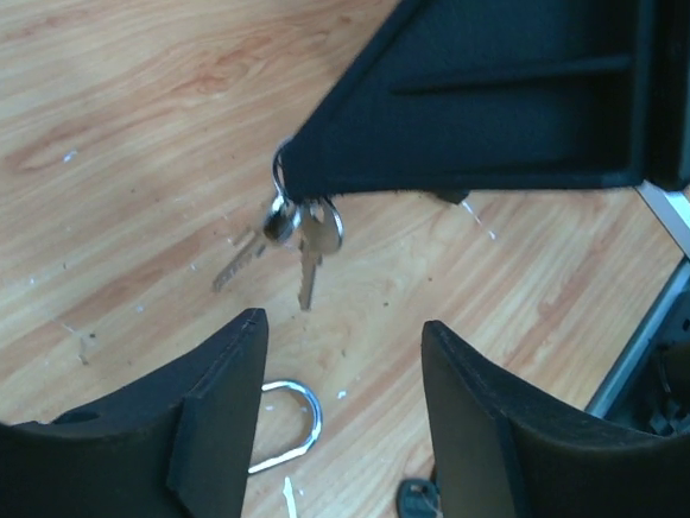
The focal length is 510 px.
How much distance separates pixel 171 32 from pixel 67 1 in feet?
0.222

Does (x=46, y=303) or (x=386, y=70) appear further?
(x=46, y=303)

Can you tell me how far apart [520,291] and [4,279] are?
0.351 m

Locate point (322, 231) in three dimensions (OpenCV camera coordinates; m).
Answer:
(-0.006, -0.008, 0.142)

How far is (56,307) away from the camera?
0.273 meters

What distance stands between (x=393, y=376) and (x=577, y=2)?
0.879 feet

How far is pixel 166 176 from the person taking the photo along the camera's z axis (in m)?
0.325

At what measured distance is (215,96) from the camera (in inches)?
14.24

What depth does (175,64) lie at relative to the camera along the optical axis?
1.174ft

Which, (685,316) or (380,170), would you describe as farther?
(685,316)

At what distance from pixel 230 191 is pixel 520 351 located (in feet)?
0.797

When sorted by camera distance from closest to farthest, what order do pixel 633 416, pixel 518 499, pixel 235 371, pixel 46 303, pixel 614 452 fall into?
pixel 614 452
pixel 518 499
pixel 235 371
pixel 46 303
pixel 633 416

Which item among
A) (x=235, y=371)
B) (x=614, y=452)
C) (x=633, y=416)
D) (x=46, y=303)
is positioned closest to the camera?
(x=614, y=452)

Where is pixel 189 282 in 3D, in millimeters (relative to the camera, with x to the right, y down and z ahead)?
(-93, 14, 307)

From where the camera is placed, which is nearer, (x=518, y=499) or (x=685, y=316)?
(x=518, y=499)

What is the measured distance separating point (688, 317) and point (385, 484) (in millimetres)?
343

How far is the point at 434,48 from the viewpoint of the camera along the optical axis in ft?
0.367

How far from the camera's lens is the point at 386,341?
1.131ft

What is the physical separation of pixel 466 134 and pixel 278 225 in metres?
0.054

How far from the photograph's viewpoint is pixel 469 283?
0.392 meters

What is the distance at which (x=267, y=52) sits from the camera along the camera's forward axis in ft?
1.296

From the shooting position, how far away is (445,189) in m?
0.119

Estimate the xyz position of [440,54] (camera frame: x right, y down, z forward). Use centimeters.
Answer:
(2.1, -4.5, 11.2)
